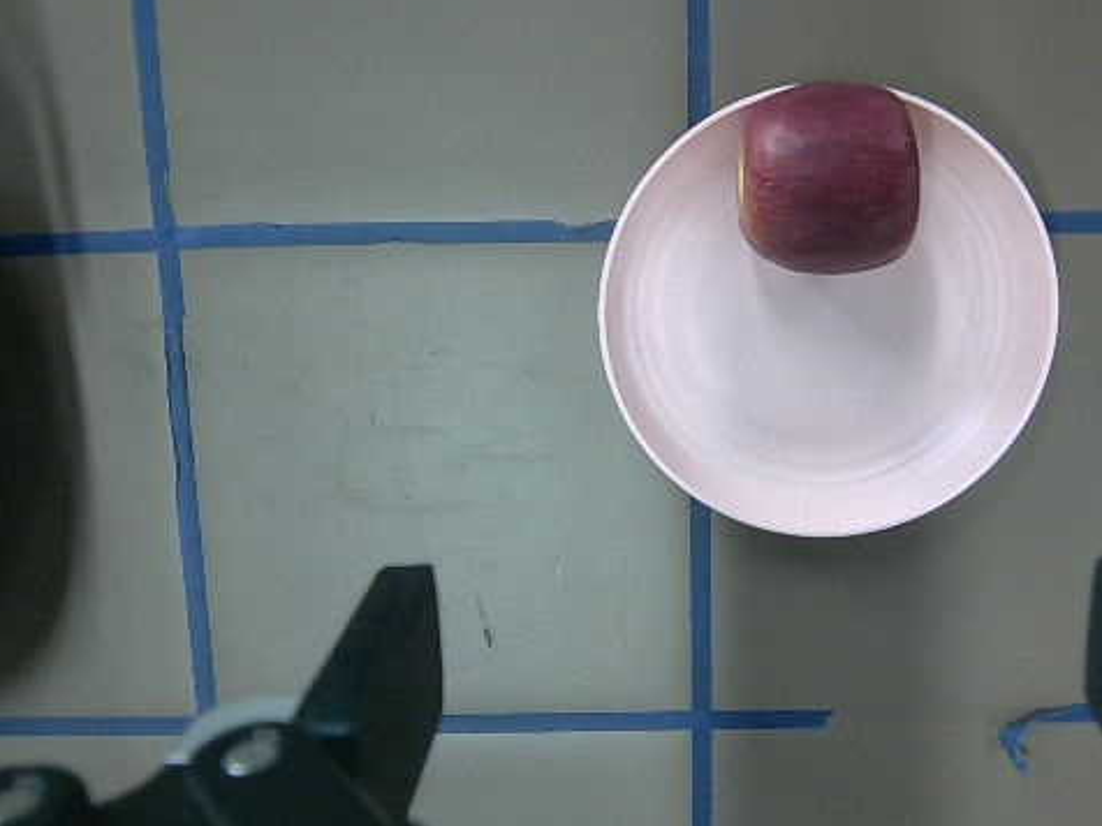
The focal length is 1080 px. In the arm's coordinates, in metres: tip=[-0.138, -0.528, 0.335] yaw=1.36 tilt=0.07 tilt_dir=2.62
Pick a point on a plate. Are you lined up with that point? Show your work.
Plate: pixel (816, 403)
Where the gripper would land: (709, 316)
Offset right in the image ≈ 0.048 m
Offset up in the image ≈ -0.041 m
Image right, in the arm's axes = (cos(yaw), sin(yaw)) = (cos(1.36), sin(1.36)) = (0.209, 0.978)
Image up, in the arm's axes = (-sin(yaw), cos(yaw)) = (-0.978, 0.209)
Move = offset right × image right + offset up × image up = 0.048 × (0.209, 0.978) + (-0.041) × (-0.978, 0.209) = (0.050, 0.038) m
Goal = tip + move = (-0.138, -0.528) + (0.050, 0.038) = (-0.088, -0.490) m
Length of the move = √(0.050² + 0.038²) = 0.063 m
Lined up (within 0.02 m)? 0.063 ≥ 0.02, so no
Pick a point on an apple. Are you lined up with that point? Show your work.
Apple: pixel (832, 165)
Where the gripper would land: (709, 316)
Offset right in the image ≈ 0.044 m
Offset up in the image ≈ 0.065 m
Image right, in the arm's axes = (cos(yaw), sin(yaw)) = (cos(1.36), sin(1.36)) = (0.209, 0.978)
Image up, in the arm's axes = (-sin(yaw), cos(yaw)) = (-0.978, 0.209)
Move = offset right × image right + offset up × image up = 0.044 × (0.209, 0.978) + 0.065 × (-0.978, 0.209) = (-0.054, 0.057) m
Goal = tip + move = (-0.138, -0.528) + (-0.054, 0.057) = (-0.192, -0.471) m
Length of the move = √((-0.054)² + 0.057²) = 0.079 m
Lined up (within 0.02 m)? 0.079 ≥ 0.02, so no
